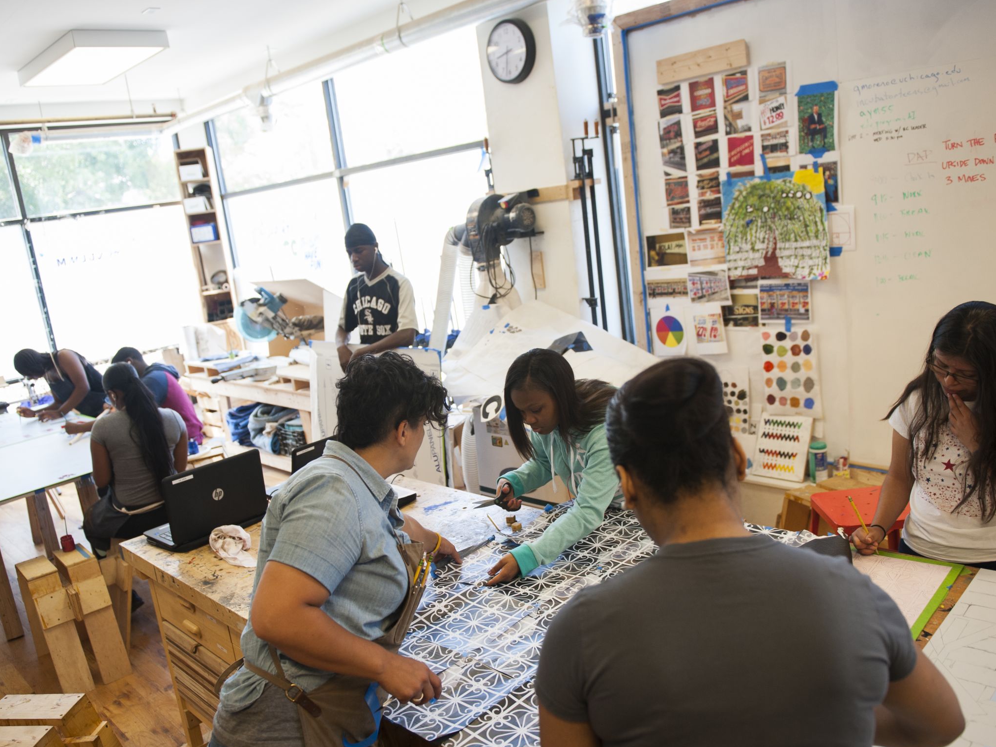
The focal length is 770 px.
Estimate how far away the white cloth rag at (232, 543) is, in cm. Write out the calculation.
Edge pixels: (209, 543), (251, 543)
True size ≈ 13.3 cm
Apparent size = 251 - 209 = 42 px
Depth = focal length * true size / apparent size = 770 * 13.3 / 42 = 243.8 cm
